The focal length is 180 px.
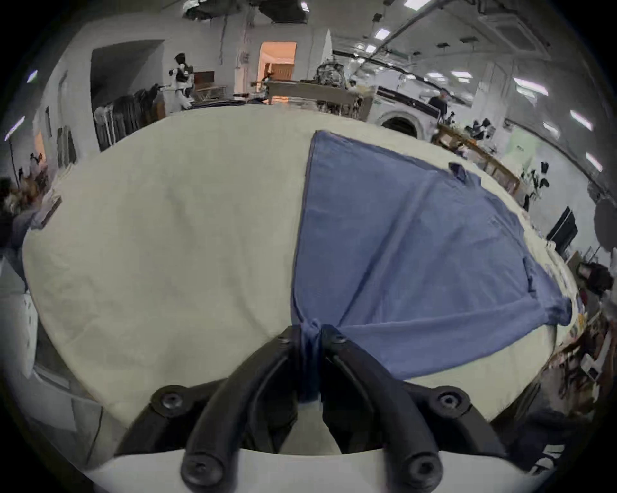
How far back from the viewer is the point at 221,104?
639 millimetres

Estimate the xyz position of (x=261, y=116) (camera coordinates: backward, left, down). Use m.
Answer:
(-0.471, 0.150, -0.411)

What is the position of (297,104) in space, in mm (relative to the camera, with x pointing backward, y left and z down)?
(-1569, 125, -1520)

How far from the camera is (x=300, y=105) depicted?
1558mm

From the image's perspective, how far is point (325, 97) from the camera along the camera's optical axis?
1.183 meters

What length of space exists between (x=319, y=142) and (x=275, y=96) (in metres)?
1.514

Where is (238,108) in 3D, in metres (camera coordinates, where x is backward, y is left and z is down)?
(-0.599, 0.300, -0.595)

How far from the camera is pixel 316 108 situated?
159.8 centimetres

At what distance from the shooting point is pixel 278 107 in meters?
0.701

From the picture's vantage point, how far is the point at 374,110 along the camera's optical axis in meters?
1.111

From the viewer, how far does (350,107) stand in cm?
131.5

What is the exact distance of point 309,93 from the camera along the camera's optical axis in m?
1.156

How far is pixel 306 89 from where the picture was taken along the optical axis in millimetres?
1109
